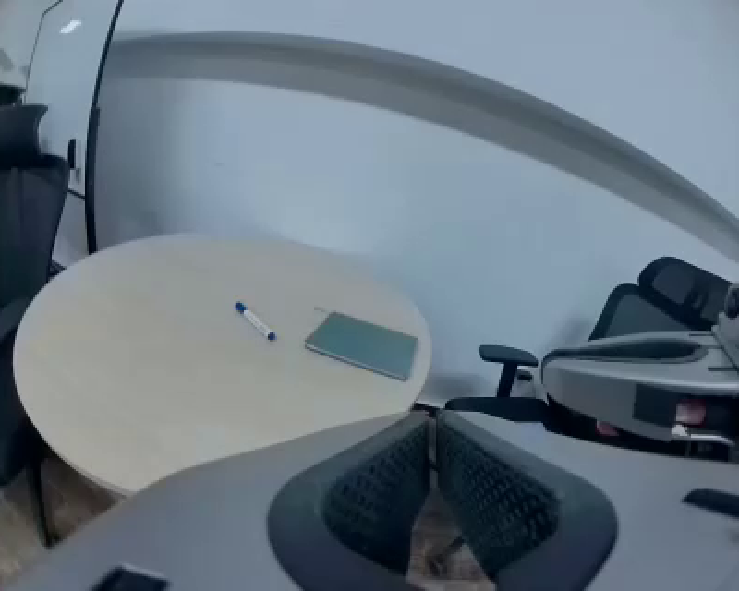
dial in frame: no
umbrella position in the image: not in the image
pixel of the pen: (254, 322)
